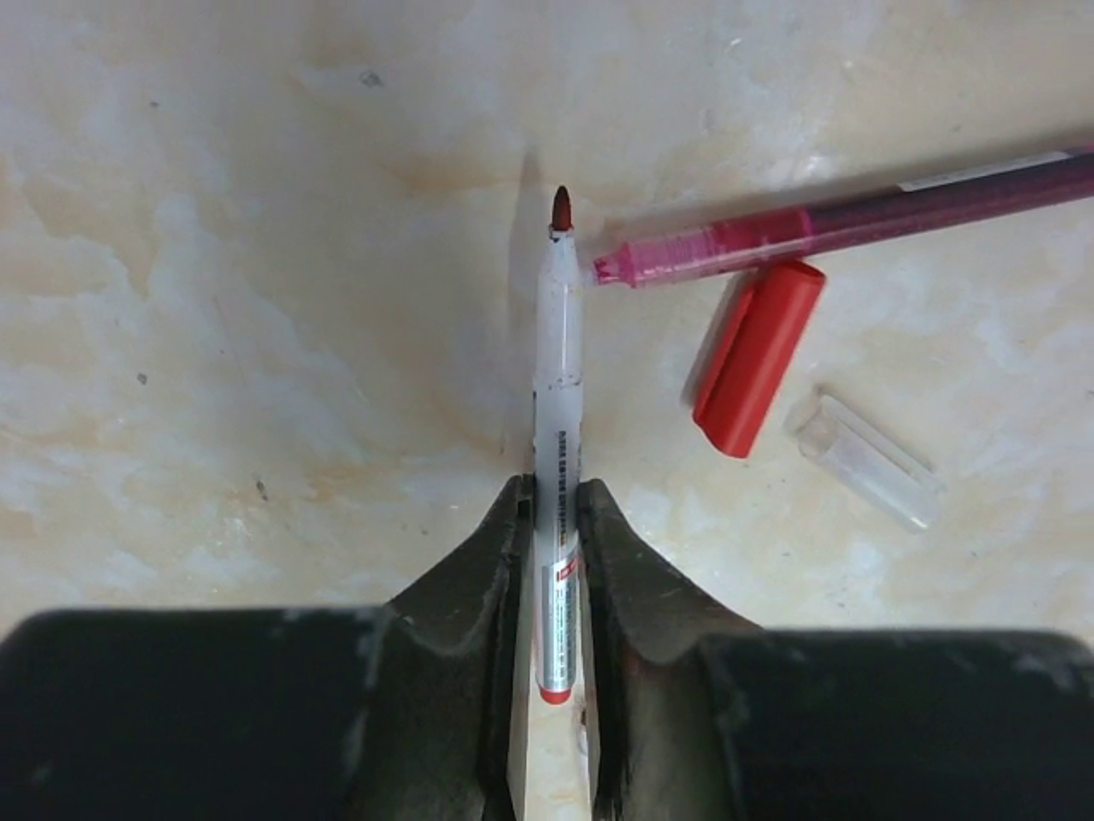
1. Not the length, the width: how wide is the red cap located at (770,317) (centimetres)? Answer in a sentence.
The physical width of the red cap located at (770,317) comes out to 1.4 centimetres.
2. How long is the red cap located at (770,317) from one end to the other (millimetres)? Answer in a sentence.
End to end, the red cap located at (770,317) spans about 40 millimetres.
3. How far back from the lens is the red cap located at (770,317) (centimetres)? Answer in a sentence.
In this image, the depth of the red cap located at (770,317) is roughly 12.8 centimetres.
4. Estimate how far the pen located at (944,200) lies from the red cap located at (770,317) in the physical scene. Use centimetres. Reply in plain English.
Straight-line distance, the red cap located at (770,317) to the pen located at (944,200): 3.6 centimetres.
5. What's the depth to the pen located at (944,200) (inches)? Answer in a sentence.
From the lens, the pen located at (944,200) is about 4.7 inches away.
